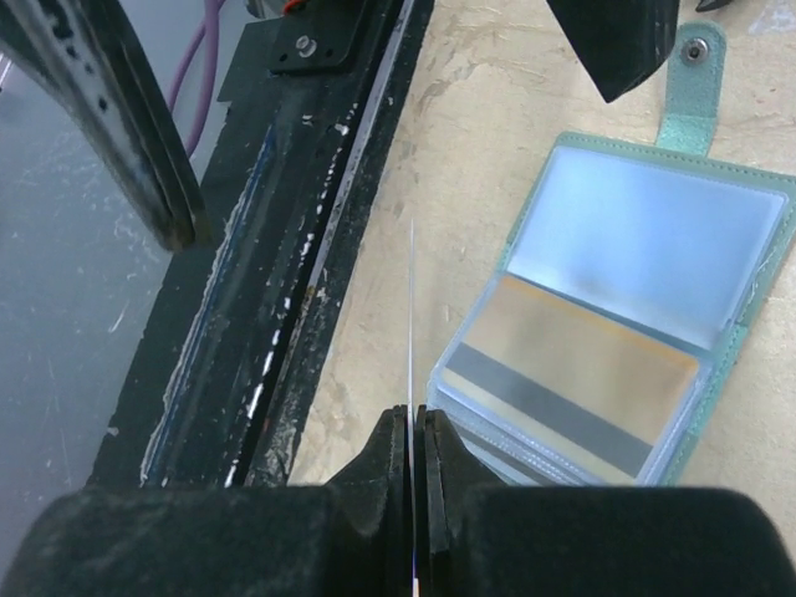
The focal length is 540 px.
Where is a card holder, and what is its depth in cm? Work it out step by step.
Location: (580, 373)
Edges: (504, 253), (731, 366)
Apparent size = sqrt((731 - 504)^2 + (366 - 253)^2) = 254 px
Actual size: about 10.1 cm
Depth = focal length * actual size / apparent size = 540 * 10.1 / 254 = 21.5 cm
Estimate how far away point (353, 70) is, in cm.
33.9
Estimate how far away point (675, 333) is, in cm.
19.9
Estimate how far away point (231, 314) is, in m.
0.324
